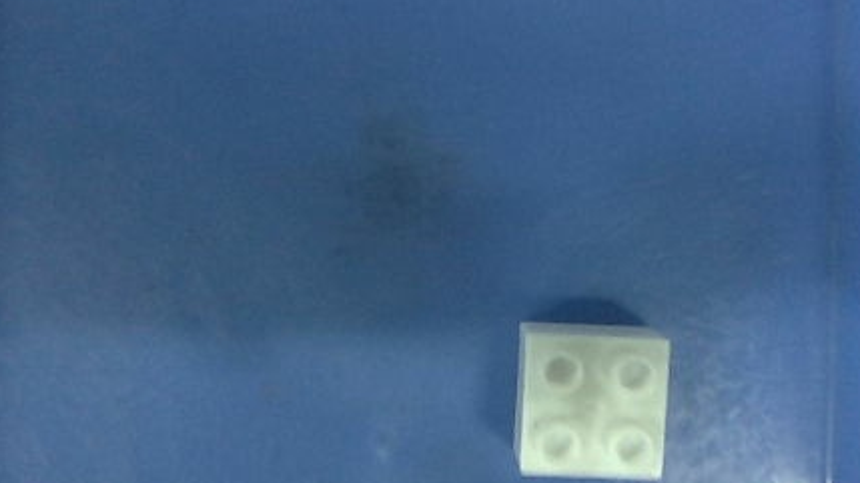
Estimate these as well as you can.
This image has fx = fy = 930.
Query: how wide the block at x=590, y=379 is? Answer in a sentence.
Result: In reality, the block at x=590, y=379 is 3.8 centimeters wide.
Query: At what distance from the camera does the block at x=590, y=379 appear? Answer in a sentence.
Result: The block at x=590, y=379 appears at a camera distance of 23.4 centimeters.
